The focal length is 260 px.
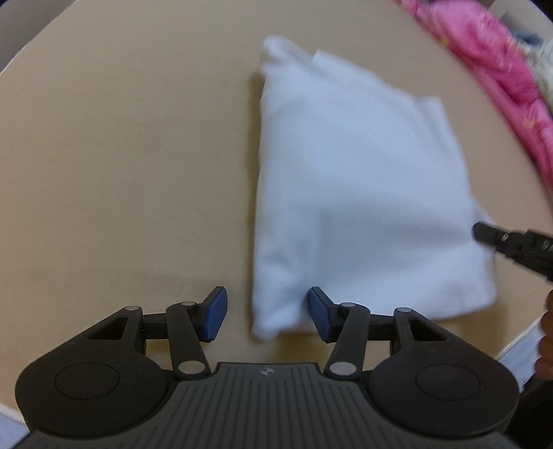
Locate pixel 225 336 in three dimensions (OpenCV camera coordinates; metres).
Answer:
(-0.030, 0.071, 0.157)

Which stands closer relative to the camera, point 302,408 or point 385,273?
point 302,408

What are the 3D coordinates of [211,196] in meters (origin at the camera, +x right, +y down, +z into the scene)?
(-0.044, -0.024, 0.187)

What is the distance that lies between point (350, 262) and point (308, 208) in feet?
0.147

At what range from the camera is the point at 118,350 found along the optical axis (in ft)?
0.199

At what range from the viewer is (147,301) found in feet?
0.506

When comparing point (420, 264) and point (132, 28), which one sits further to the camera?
point (132, 28)

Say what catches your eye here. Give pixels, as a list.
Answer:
- white folded garment [359,186]
- pink blanket [498,69]

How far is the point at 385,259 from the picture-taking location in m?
0.167

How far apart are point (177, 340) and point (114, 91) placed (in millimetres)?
245

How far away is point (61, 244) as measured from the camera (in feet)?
0.490

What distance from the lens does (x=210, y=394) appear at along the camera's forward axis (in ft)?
0.167

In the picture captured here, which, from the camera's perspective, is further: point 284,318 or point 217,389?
point 284,318

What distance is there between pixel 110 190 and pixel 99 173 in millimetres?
21

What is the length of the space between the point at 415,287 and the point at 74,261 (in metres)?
0.255

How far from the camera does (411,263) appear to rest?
6.76 inches

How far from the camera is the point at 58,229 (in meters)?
0.152

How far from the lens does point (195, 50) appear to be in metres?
0.231
